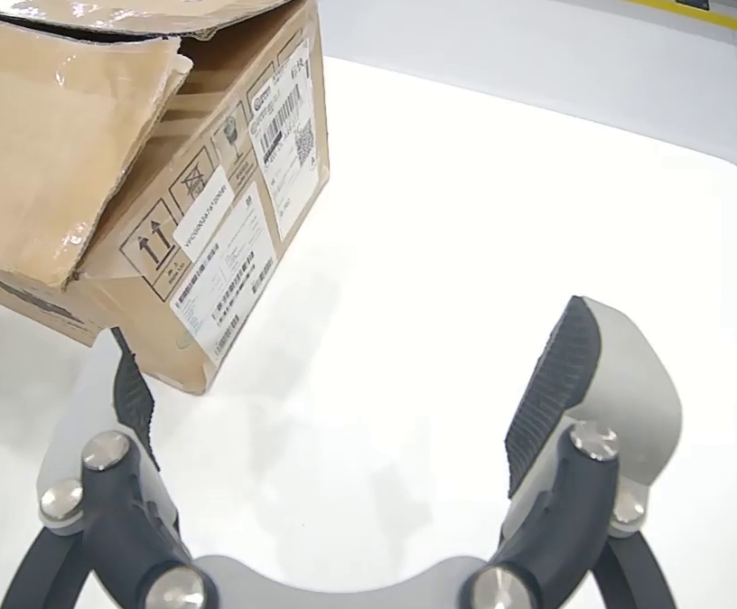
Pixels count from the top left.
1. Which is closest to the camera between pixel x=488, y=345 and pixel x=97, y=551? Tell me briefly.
I'd say pixel x=97, y=551.
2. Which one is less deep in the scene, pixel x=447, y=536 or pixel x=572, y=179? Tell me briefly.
The nearer one is pixel x=447, y=536.
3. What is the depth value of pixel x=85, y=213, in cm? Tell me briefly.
Approximately 17.8 centimeters.
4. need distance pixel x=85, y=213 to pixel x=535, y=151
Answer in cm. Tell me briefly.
They're about 39.4 centimeters apart.
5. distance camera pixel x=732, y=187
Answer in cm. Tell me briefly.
Its depth is about 41.1 centimeters.
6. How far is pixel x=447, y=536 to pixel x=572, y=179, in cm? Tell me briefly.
Looks like 32.8 centimeters.
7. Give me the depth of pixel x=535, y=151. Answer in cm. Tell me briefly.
Around 42.7 centimeters.
